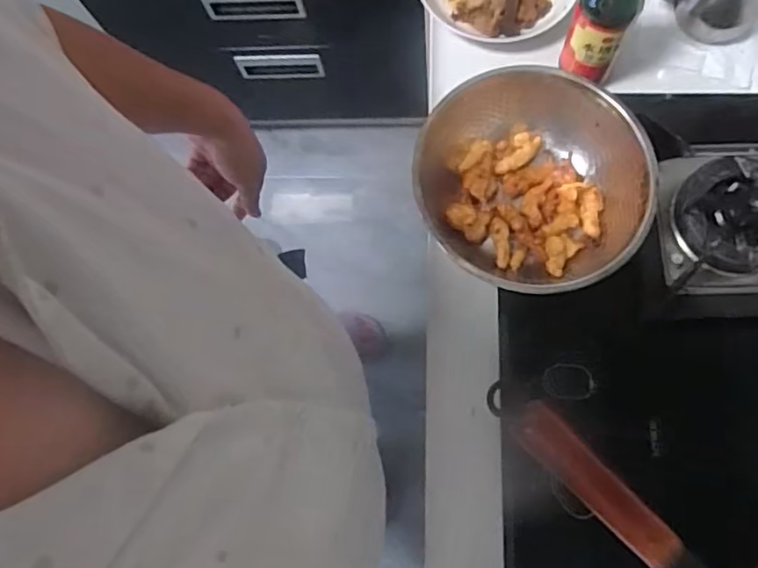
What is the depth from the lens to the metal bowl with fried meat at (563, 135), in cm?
66.8
